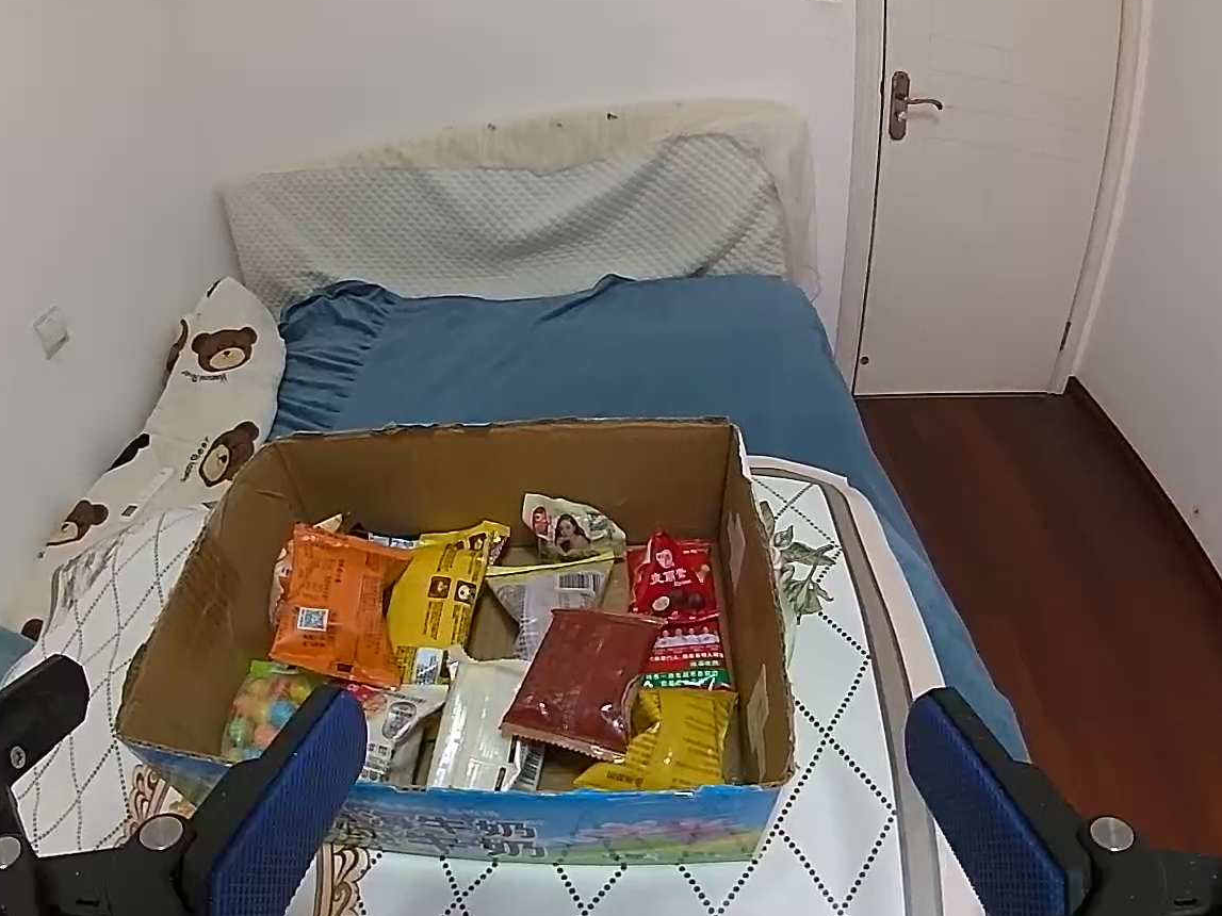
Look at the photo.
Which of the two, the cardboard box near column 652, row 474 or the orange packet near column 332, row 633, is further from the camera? Farther: the cardboard box
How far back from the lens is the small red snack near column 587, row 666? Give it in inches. Maybe 12.2in.
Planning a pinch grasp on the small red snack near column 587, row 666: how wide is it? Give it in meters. 0.053m, roughly.
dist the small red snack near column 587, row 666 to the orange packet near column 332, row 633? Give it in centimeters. Approximately 13.9cm.
